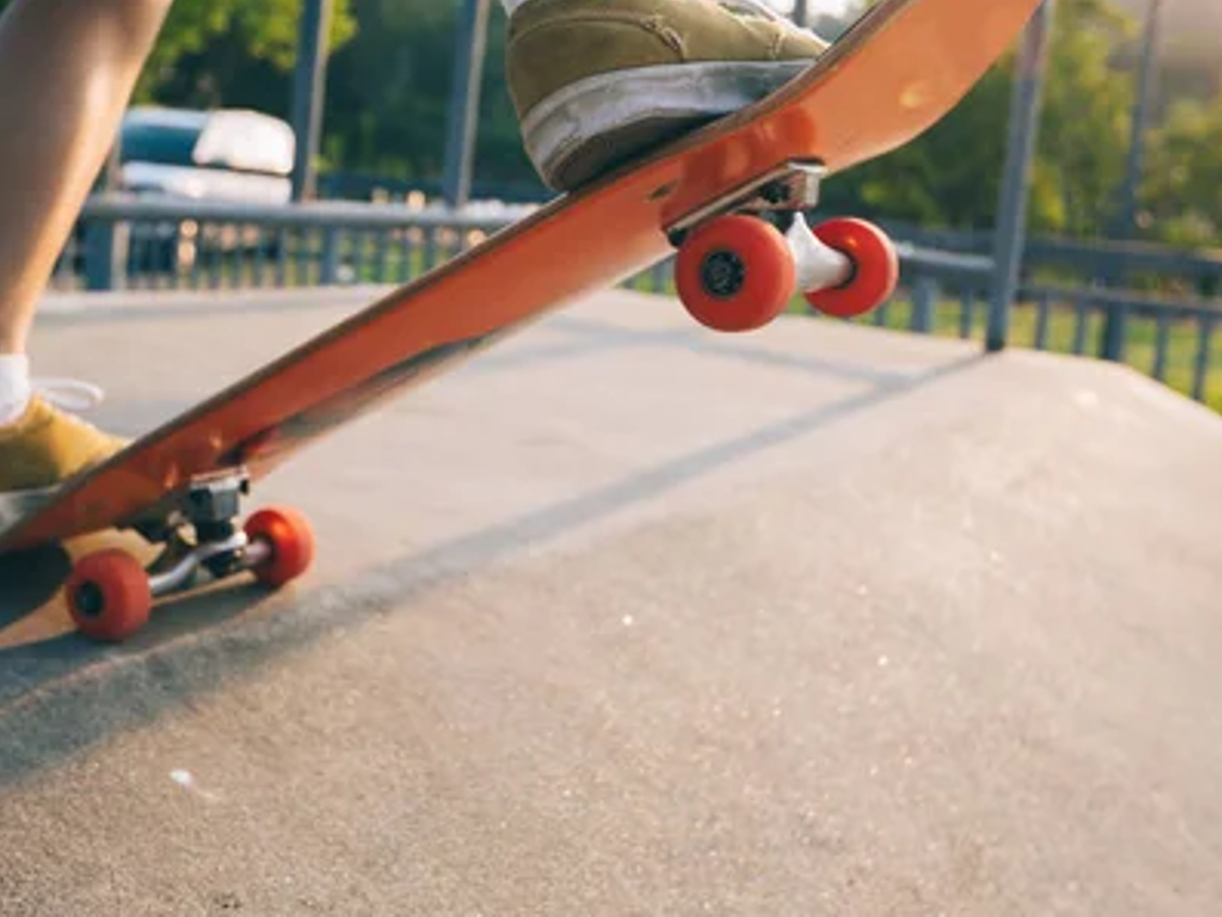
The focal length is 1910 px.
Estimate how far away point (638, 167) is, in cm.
114.0
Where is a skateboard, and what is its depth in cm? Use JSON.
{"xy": [555, 263], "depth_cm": 119.2}
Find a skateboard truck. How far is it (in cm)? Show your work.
Position in the image: (186, 555)
Endpoints: (66, 604), (300, 515)
Span in pixels = sqrt((300 - 66)**2 + (604 - 515)**2) = 250 px
Real span ~ 17.1 cm
Depth = focal length * real span / span in pixels = 1910 * 17.1 / 250 = 130.6 cm
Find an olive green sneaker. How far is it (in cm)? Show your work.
Position in the image: (638, 69)
Endpoints: (515, 100), (820, 38)
Span in pixels = sqrt((820 - 515)**2 + (100 - 38)**2) = 311 px
Real span ~ 18.7 cm
Depth = focal length * real span / span in pixels = 1910 * 18.7 / 311 = 114.8 cm
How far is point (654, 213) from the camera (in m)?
1.184
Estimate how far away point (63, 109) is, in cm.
131.9
